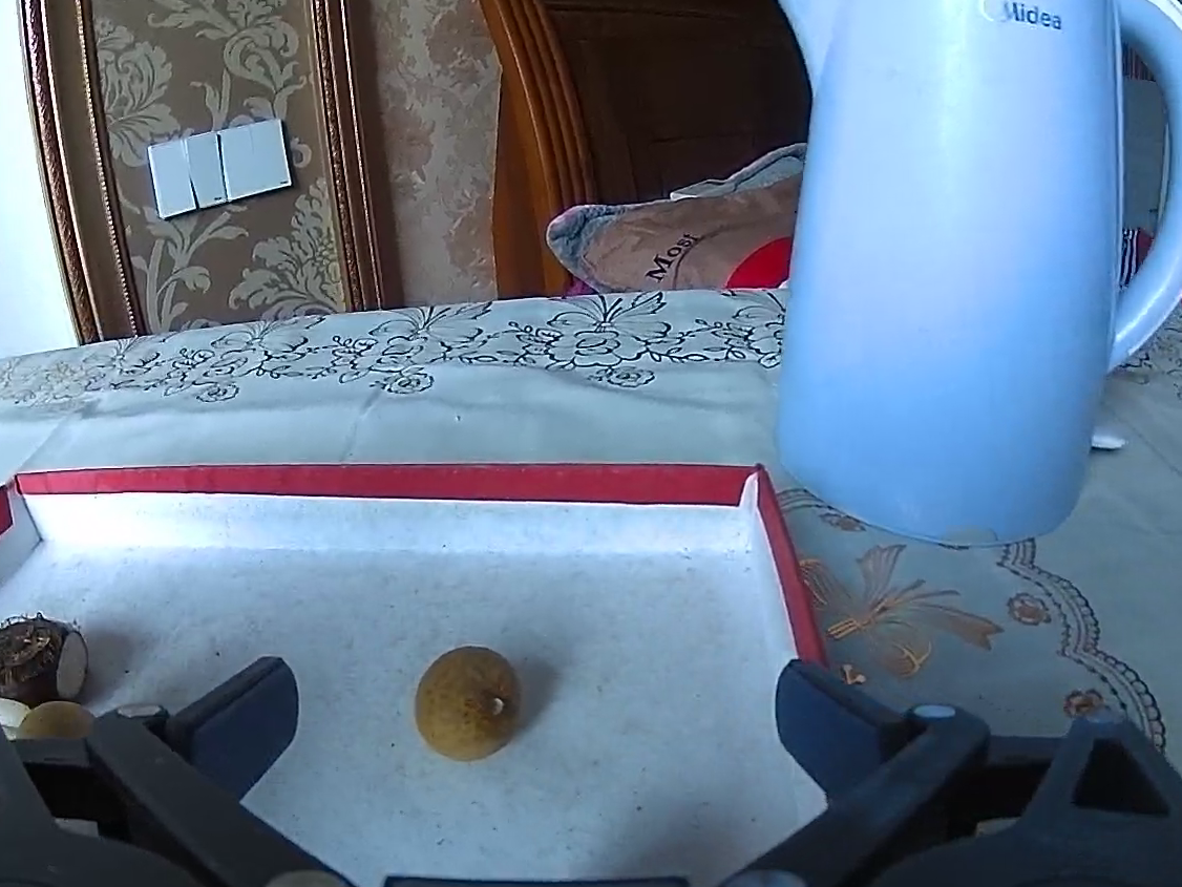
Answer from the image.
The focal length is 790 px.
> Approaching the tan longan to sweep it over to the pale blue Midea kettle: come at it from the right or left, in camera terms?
Left
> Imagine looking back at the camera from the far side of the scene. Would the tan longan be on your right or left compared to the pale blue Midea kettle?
Right
